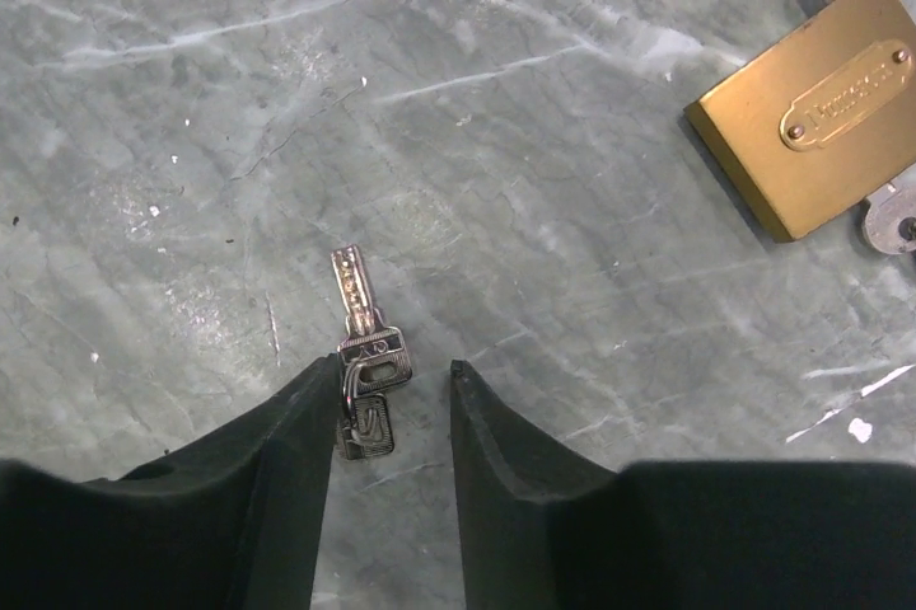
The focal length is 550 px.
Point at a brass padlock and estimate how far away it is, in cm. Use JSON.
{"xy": [817, 123], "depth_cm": 13.7}
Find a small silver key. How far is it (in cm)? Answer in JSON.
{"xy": [903, 206], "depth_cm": 14.8}
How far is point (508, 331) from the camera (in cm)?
15.4
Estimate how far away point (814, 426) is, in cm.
15.6
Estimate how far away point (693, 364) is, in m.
0.155
